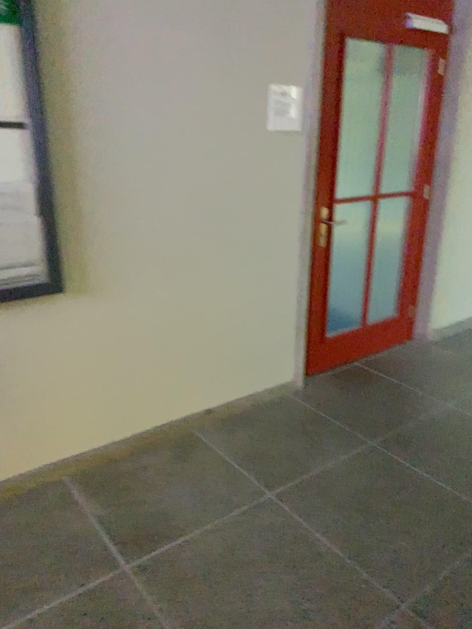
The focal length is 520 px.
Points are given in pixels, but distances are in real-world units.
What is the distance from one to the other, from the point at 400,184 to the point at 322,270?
1.12m

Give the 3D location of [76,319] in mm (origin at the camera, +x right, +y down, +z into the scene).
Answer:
(-686, 51, 2250)

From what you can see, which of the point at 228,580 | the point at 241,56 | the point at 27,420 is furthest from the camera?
the point at 241,56

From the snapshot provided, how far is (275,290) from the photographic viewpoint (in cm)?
295

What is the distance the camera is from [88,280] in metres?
2.23

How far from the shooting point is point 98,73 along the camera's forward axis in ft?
6.64

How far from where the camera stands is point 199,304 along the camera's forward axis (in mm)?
2641

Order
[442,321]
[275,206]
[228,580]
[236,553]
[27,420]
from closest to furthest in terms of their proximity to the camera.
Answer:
[228,580] < [236,553] < [27,420] < [275,206] < [442,321]

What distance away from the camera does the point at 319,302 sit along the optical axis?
10.7ft

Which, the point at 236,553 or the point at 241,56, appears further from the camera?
the point at 241,56

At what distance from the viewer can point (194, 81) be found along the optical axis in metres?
2.28

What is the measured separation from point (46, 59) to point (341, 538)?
2114mm

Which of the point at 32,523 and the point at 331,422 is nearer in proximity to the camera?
the point at 32,523

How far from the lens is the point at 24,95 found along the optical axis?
72.6 inches

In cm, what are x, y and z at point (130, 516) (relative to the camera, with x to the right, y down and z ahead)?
(-42, 84, 210)

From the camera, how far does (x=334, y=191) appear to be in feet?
13.1

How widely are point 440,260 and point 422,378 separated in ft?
2.92

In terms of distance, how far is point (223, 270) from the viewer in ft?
8.79

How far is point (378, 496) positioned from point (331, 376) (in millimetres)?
1162

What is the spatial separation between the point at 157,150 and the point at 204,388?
126 centimetres

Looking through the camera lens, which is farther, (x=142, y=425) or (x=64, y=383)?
(x=142, y=425)

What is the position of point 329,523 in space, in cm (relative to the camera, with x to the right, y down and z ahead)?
(38, 87, 209)

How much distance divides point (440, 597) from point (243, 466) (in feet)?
3.18
